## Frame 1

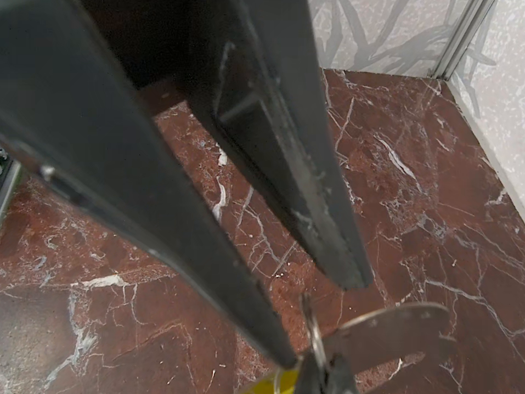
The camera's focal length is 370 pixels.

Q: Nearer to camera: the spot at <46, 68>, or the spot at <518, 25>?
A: spot at <46, 68>
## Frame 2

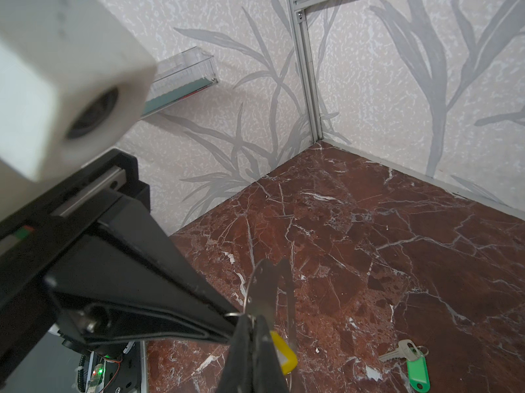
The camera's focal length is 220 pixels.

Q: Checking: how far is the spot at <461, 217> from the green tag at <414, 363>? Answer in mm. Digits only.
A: 283
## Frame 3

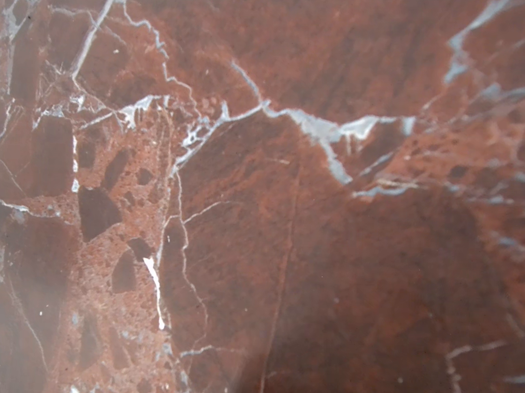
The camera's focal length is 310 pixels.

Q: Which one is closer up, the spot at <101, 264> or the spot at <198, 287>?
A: spot at <198, 287>
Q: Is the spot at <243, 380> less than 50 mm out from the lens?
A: no
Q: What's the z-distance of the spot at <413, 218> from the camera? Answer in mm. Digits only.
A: 86
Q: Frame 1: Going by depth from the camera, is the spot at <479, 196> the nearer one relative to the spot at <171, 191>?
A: no
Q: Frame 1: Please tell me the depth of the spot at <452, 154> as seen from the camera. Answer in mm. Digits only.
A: 608
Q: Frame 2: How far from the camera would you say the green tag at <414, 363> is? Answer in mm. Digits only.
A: 316
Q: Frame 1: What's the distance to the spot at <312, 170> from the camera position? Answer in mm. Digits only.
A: 79
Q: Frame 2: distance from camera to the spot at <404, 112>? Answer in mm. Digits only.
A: 546
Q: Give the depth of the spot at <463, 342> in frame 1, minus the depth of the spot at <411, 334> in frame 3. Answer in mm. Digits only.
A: 350
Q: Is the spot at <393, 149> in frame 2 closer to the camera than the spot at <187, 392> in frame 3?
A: no
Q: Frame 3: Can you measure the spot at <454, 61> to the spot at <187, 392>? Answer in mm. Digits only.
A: 122
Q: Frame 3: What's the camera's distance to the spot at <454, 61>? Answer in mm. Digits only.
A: 90
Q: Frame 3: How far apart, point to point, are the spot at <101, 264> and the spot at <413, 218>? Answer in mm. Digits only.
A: 120
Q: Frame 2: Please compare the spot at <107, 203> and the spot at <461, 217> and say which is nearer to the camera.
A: spot at <107, 203>
